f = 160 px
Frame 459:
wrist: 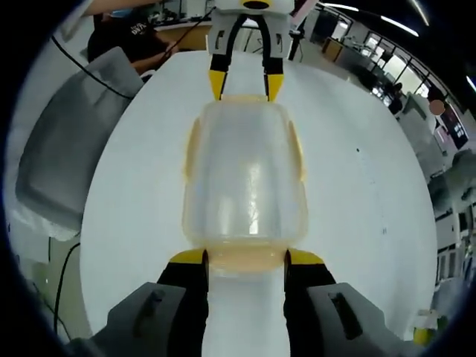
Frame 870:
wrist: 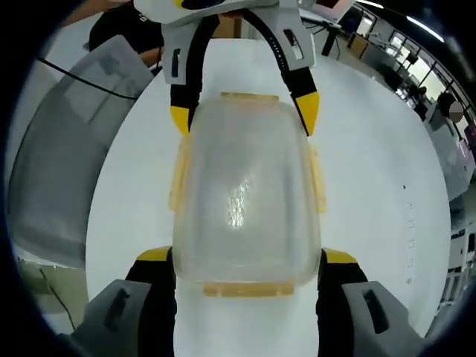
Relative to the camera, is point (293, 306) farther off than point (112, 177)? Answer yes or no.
No.
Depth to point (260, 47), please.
About 35.2 centimeters.
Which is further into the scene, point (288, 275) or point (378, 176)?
Point (378, 176).
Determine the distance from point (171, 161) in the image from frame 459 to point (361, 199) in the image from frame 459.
About 36.6 centimeters.
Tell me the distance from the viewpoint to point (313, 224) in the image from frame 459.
About 22.1 centimeters.
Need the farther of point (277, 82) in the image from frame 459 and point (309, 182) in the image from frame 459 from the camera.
Point (309, 182) in the image from frame 459.
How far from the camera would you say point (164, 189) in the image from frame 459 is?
About 21.5 centimeters.
